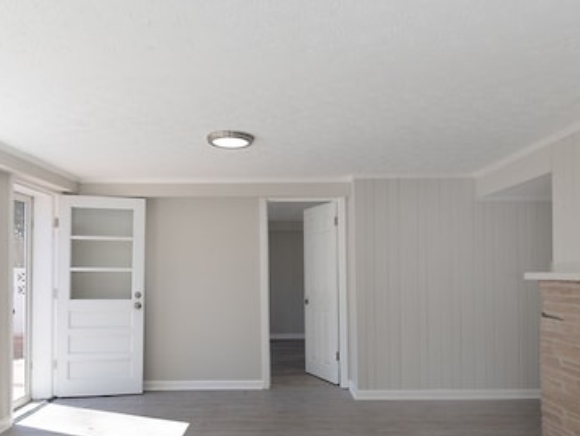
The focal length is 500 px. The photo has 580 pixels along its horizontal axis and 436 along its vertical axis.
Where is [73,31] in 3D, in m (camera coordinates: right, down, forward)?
(-0.87, -0.74, 2.06)

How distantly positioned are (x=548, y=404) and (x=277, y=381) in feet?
9.86

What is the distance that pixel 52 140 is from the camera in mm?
3663

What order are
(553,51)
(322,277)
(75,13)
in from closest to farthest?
(75,13) < (553,51) < (322,277)

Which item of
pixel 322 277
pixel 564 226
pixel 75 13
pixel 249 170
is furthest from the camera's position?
pixel 322 277

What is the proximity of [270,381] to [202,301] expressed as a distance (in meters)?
1.23

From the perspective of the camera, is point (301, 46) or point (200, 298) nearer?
point (301, 46)

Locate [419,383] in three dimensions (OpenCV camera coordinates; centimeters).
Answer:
(130, 166, 486)

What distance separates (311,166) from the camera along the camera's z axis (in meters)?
4.67

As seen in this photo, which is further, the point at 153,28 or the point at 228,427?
the point at 228,427

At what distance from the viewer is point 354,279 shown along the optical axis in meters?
5.00

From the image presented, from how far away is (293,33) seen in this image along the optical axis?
211 centimetres

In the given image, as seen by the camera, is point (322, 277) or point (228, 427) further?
point (322, 277)

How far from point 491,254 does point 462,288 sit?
45 cm

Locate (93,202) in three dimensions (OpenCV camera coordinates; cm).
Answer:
(-200, -14, 504)

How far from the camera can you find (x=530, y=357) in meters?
4.90

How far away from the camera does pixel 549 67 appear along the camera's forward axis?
252 centimetres

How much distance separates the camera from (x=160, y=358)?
5.19 meters

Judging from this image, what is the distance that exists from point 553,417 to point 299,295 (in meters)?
6.14

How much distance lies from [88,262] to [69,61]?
3.18m

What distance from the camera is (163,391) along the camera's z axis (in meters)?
5.07

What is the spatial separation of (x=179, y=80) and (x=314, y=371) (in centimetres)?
430

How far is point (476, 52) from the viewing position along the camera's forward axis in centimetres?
233
